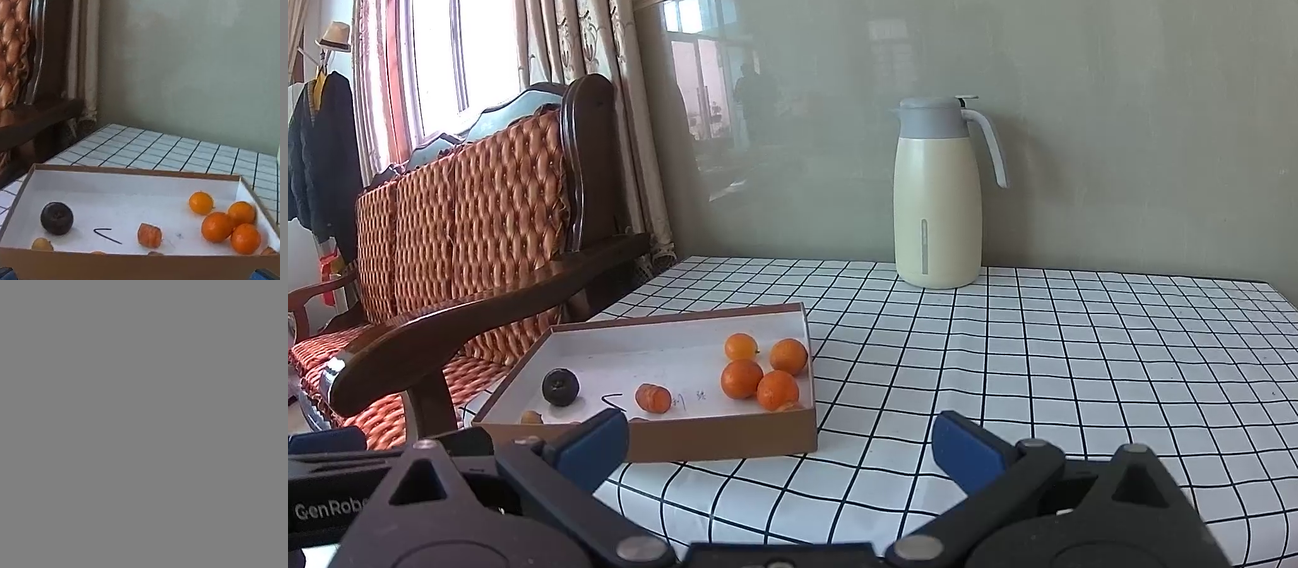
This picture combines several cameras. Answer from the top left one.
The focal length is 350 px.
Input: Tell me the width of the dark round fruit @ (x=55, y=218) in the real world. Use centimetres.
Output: 4.4 cm
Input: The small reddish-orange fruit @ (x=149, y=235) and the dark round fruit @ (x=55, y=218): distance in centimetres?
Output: 12.0 cm
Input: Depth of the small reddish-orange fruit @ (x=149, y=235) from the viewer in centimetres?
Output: 42.9 cm
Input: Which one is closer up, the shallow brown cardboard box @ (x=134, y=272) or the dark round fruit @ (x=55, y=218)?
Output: The shallow brown cardboard box
